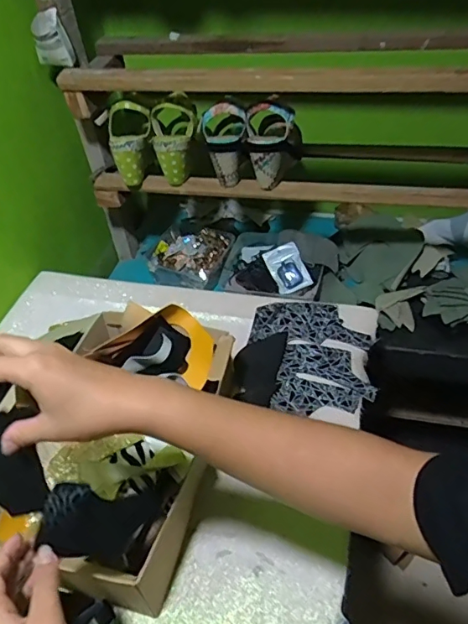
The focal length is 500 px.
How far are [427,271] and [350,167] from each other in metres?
0.270

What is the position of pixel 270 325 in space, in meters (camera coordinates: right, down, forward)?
(0.058, 0.022, 0.795)

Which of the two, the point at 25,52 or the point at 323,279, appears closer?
the point at 25,52

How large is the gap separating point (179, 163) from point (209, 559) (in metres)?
0.624

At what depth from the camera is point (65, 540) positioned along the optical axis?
51.5 cm

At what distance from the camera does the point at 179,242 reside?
3.519 ft

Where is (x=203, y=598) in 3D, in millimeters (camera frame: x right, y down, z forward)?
(-33, 311, 544)

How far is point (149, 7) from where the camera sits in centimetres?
100.7

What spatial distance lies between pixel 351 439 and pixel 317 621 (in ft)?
0.909

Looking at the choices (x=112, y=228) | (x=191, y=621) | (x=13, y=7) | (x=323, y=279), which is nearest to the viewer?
(x=191, y=621)

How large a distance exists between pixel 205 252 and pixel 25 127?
1.331ft

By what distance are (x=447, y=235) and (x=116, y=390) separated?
3.190ft

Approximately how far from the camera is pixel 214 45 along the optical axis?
0.874 m

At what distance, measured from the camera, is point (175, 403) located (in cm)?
35.2

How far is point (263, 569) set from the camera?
56.1 cm

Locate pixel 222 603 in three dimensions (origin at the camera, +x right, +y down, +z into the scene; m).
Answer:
(-0.012, 0.313, 0.539)

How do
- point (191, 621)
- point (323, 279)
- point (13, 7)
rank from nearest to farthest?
point (191, 621) → point (13, 7) → point (323, 279)

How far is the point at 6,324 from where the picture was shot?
0.849 metres

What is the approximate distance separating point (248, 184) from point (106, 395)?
62.4cm

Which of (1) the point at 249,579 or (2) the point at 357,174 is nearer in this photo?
(1) the point at 249,579

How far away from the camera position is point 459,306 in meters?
0.946

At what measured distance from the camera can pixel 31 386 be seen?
34.3cm

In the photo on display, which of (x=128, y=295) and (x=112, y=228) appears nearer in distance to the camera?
(x=128, y=295)
